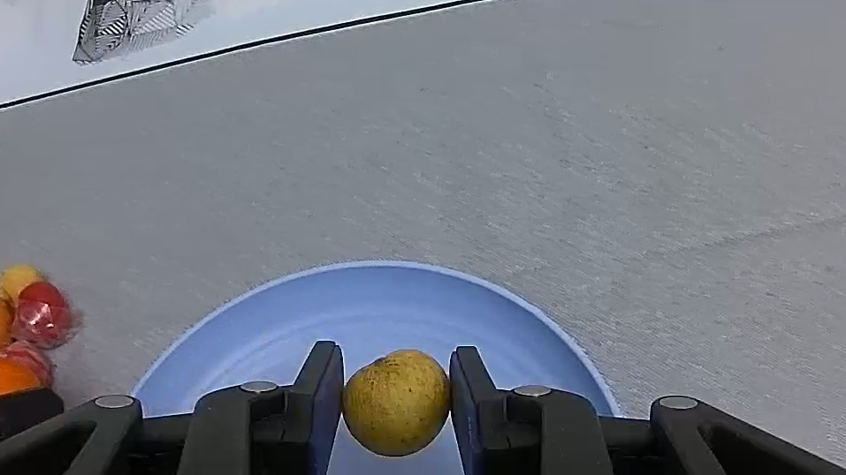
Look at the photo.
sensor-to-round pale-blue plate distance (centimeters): 27
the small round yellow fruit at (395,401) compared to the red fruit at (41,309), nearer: small round yellow fruit
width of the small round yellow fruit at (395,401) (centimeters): 2
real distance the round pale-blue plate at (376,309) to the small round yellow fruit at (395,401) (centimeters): 14
